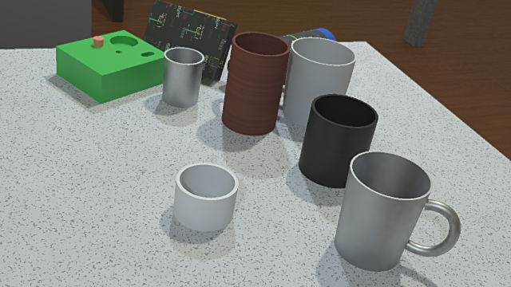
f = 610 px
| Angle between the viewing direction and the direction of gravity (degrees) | 58° |
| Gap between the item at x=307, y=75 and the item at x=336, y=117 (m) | 0.013m |
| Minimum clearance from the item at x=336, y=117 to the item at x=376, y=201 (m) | 0.057m |
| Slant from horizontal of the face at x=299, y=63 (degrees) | 89° |
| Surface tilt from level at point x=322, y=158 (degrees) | 90° |
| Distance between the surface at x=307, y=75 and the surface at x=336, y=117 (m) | 0.068m |
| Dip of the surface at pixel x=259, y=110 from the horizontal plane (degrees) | 90° |
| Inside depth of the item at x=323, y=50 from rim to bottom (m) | 0.084m |
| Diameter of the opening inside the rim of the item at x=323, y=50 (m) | 0.078m |
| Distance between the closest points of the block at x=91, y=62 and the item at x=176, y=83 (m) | 0.019m |
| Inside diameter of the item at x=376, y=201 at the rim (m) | 0.070m |
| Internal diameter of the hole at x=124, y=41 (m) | 0.037m |
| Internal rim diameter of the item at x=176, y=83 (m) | 0.045m |
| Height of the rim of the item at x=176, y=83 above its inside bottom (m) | 0.056m |
